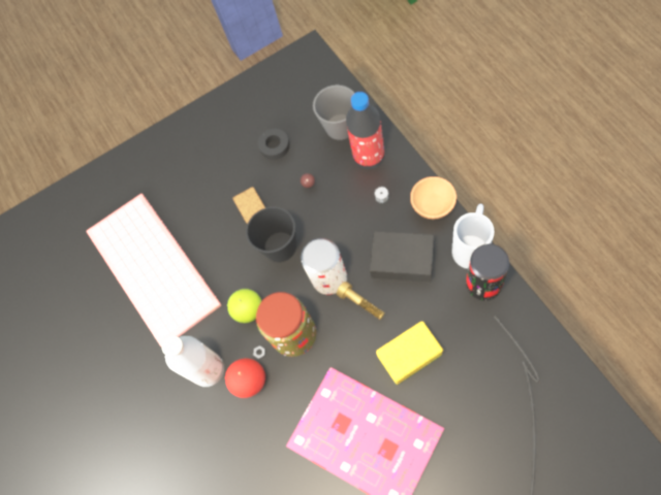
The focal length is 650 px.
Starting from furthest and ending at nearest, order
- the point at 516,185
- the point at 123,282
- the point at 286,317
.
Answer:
the point at 516,185
the point at 123,282
the point at 286,317

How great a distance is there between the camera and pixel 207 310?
4.055 ft

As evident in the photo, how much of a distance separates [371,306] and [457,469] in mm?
315

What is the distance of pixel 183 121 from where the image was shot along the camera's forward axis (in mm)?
1424

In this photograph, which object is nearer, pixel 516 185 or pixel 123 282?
pixel 123 282

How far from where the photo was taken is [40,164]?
258.0 cm

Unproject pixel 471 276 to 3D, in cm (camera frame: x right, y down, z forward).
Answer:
(24.2, 5.1, 111.2)

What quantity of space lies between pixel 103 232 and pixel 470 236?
2.371 feet

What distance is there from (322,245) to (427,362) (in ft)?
0.892

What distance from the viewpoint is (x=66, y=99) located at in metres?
2.683

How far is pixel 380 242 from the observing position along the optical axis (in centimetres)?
121.0

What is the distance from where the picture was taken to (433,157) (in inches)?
92.80

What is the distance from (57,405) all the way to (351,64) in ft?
5.815

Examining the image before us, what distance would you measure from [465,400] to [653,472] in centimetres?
32.0

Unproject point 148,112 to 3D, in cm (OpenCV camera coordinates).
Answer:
(-71.0, -52.7, 260.4)

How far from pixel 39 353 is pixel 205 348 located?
370 mm

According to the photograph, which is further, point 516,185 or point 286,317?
point 516,185

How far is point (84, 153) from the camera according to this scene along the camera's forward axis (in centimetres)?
257.2

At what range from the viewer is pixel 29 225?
4.519 feet

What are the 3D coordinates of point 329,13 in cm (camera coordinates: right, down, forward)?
(-0.1, -95.3, 267.1)

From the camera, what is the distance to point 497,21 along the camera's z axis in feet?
8.354

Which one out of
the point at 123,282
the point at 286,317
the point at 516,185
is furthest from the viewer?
the point at 516,185
